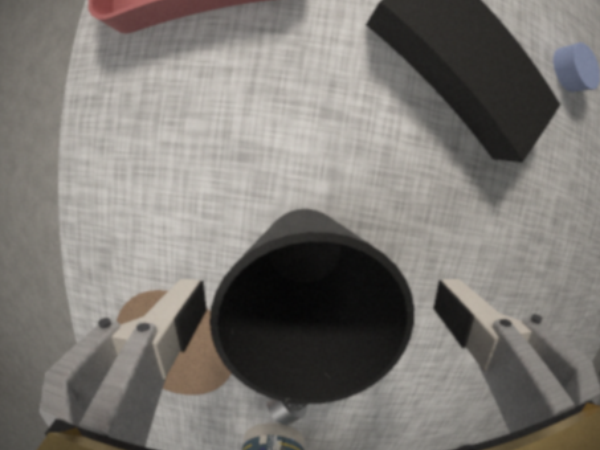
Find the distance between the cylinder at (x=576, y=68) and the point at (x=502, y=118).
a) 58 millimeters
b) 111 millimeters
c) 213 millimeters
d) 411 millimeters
b) 111 millimeters
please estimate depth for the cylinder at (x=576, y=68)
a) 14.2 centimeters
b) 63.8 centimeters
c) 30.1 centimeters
a) 14.2 centimeters
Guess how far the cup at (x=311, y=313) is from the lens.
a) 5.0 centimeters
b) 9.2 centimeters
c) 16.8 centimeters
c) 16.8 centimeters
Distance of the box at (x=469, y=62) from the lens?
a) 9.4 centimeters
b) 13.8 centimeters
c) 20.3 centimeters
b) 13.8 centimeters
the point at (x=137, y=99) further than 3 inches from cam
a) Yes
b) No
a) Yes
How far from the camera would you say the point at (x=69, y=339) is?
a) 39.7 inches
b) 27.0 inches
a) 39.7 inches
